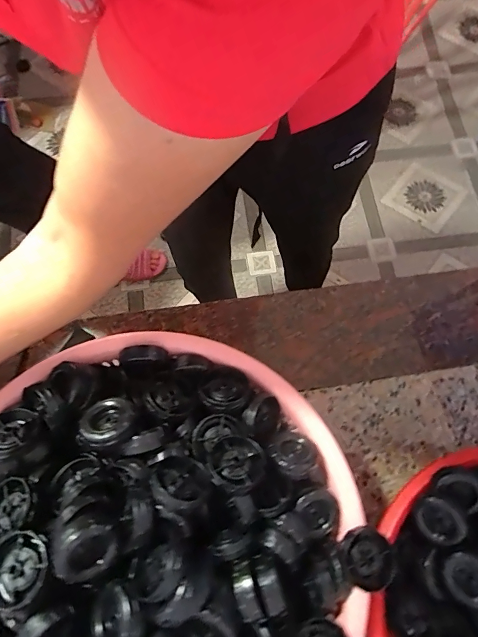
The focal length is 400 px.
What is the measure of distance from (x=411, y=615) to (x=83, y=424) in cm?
34.3

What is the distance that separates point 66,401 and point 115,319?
19.8cm

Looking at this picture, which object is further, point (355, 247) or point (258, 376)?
point (355, 247)

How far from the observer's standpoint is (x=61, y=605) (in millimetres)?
291

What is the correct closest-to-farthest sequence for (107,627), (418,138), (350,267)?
(107,627), (350,267), (418,138)

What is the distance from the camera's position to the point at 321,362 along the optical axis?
1.745ft

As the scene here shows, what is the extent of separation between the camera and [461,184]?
4.549 feet

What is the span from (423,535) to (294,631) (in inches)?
5.93

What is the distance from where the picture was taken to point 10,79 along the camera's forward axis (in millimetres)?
1444

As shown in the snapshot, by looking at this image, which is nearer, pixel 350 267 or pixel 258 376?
pixel 258 376

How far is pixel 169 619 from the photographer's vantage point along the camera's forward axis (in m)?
0.28

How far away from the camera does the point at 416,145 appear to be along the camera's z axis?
1.46 meters

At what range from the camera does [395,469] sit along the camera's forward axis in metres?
0.50

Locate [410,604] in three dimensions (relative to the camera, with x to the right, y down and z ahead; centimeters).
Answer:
(15.8, 26.2, 36.5)

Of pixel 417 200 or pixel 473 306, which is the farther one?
pixel 417 200

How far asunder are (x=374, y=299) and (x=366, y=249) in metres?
0.81

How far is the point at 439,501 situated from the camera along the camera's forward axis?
36.9 centimetres

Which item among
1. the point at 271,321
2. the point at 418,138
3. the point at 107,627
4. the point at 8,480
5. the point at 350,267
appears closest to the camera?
the point at 107,627

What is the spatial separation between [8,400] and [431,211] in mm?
1397

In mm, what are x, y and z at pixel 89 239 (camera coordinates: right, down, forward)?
(-85, -45, 226)

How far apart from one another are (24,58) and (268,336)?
1636mm

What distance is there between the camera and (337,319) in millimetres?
555

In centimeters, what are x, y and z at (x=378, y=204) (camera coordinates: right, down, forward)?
(47.6, -39.1, 135.7)
